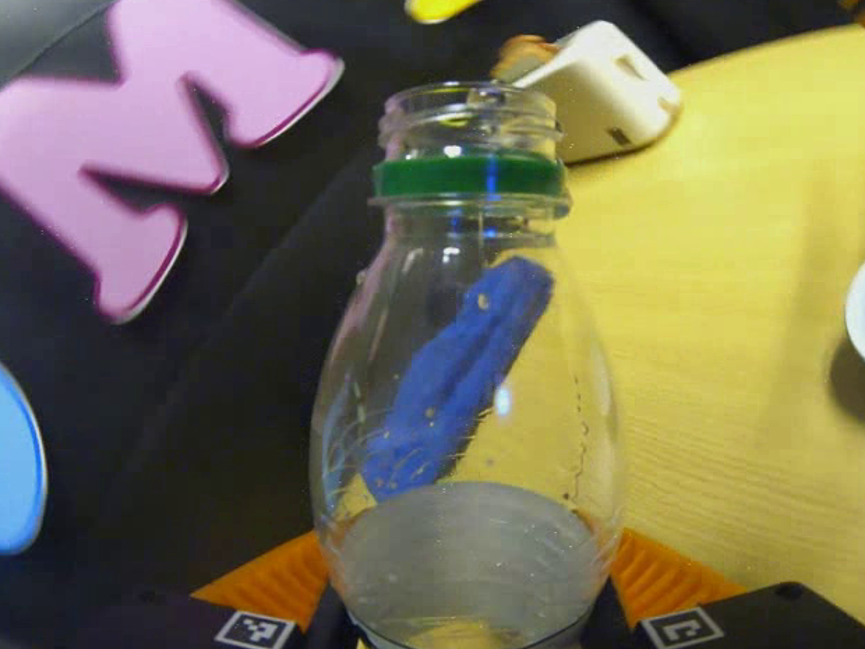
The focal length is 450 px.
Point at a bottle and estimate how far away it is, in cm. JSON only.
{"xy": [465, 487], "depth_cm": 7.1}
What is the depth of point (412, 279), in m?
0.077
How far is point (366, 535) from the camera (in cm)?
7.4
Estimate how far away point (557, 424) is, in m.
0.073
